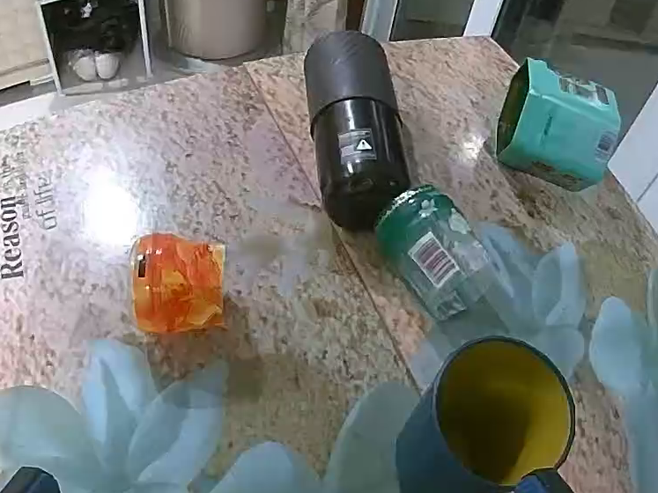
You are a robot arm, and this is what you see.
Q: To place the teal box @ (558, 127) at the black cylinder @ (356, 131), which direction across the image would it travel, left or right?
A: left
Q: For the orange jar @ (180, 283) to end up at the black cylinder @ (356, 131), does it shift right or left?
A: right
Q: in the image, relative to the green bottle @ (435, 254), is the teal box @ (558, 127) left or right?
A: right
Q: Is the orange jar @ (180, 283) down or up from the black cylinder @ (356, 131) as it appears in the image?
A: down
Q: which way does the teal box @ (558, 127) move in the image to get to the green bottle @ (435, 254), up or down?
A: down
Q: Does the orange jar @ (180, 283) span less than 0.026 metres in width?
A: no
